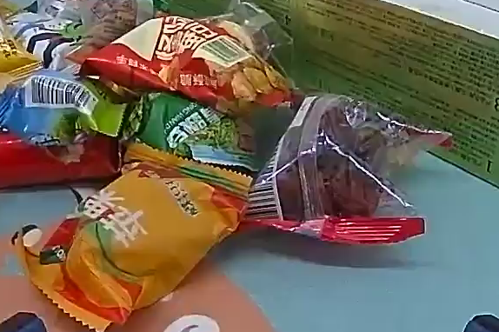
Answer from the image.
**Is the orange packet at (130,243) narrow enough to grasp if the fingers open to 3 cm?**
no

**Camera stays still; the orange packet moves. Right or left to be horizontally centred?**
right

